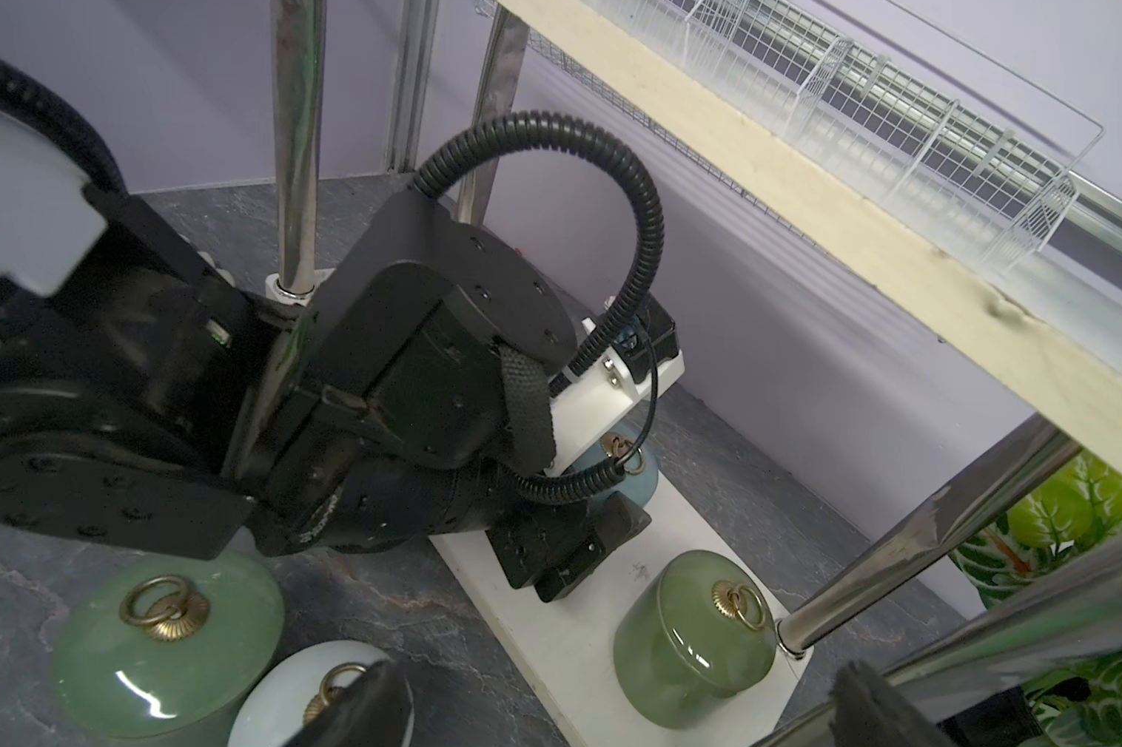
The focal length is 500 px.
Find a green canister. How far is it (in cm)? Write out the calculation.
Pixel: (163, 652)
Opposite edges: (71, 613), (245, 695)
Size in pixels = √((245 - 71)² + (695 - 613)²) = 192 px
Actual size ≈ 8.0 cm
Distance from the camera = focal length · actual size / size in pixels = 500 · 8.0 / 192 = 20.8 cm
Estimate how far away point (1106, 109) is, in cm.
39.7
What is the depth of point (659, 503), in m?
0.438
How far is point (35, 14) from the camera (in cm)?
41.7
